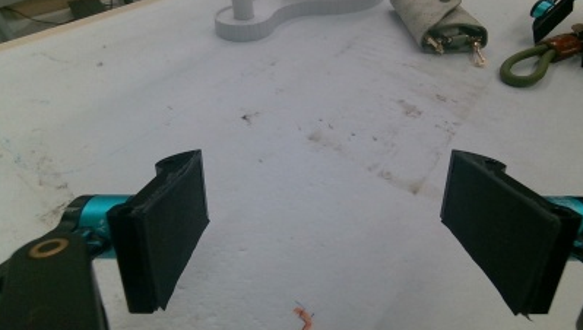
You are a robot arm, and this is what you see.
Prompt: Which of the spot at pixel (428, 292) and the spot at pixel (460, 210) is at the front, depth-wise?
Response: The spot at pixel (460, 210)

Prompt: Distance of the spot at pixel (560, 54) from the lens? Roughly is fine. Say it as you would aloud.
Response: Twenty-seven centimetres

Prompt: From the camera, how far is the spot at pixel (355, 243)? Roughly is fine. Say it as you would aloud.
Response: Fifteen centimetres

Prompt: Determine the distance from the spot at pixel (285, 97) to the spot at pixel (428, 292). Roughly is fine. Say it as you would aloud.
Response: Sixteen centimetres

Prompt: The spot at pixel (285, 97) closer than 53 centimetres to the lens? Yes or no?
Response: Yes

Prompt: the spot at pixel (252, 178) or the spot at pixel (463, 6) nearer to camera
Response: The spot at pixel (252, 178)

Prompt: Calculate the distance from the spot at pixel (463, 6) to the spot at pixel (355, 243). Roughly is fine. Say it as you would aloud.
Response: Thirty-six centimetres

